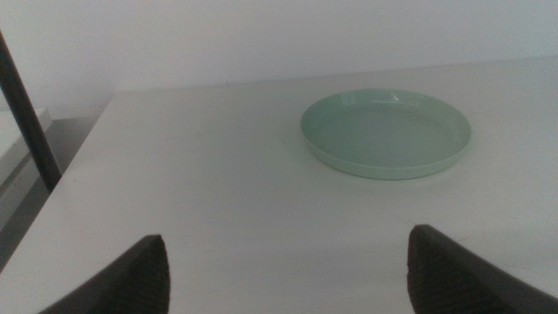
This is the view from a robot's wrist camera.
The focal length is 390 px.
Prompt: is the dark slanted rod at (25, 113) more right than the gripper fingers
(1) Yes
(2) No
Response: (2) No

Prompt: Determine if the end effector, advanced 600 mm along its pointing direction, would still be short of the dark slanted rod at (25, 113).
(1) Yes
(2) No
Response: (2) No

